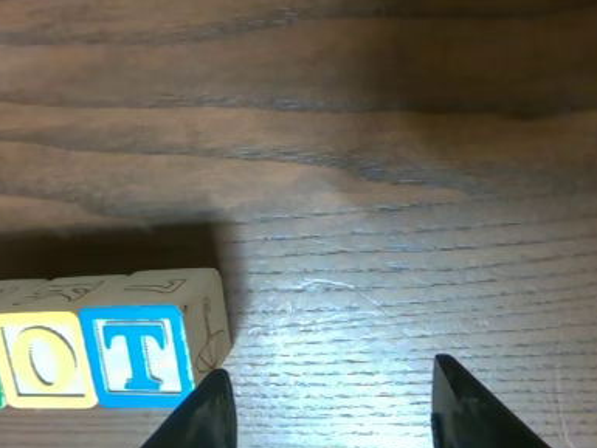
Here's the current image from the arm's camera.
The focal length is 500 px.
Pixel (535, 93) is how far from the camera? Around 12.9 cm
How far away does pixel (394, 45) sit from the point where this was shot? Around 13.4 cm
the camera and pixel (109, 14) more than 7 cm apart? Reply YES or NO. YES
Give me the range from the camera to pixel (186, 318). Around 13.3 cm
